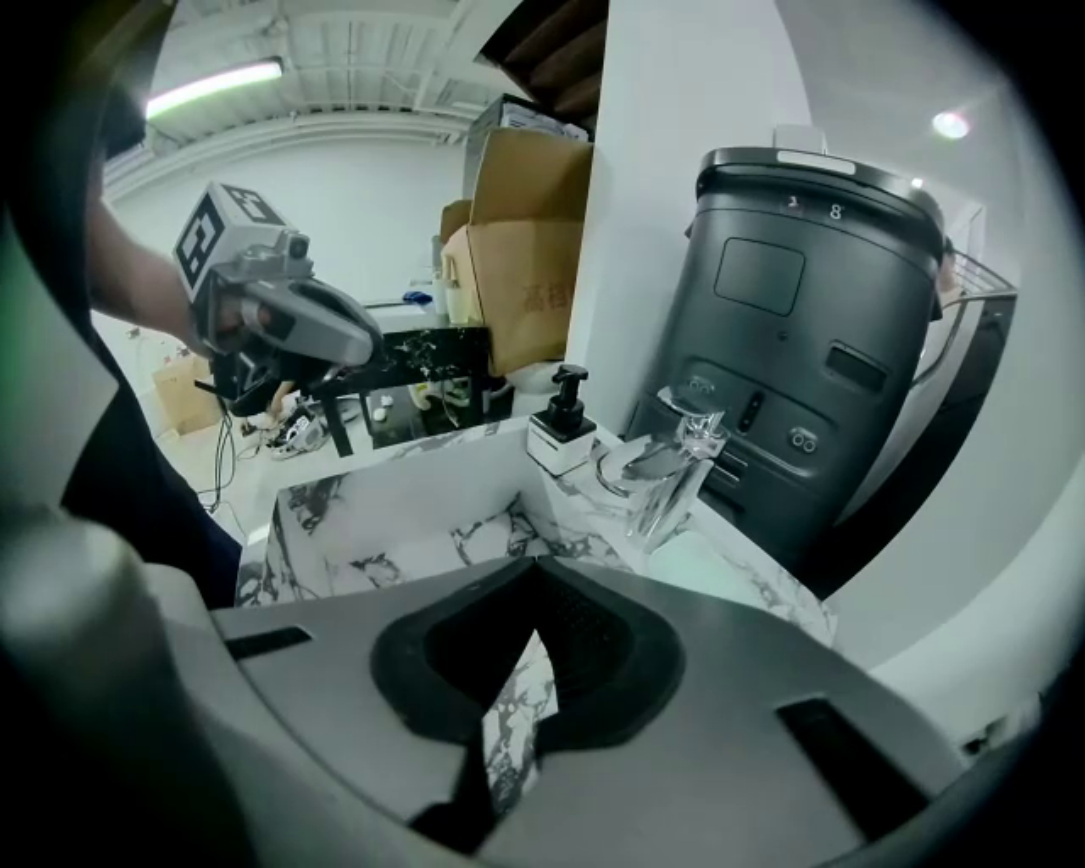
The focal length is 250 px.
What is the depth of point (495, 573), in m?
0.09
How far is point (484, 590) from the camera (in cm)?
7.5
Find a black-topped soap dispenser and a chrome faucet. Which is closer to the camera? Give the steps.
Black-topped soap dispenser: pixel (560, 433), depth ≈ 30.8 cm
Chrome faucet: pixel (680, 475), depth ≈ 20.1 cm
Comparison: 20.1 < 30.8
Closer to the camera: chrome faucet
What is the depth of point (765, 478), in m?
0.42
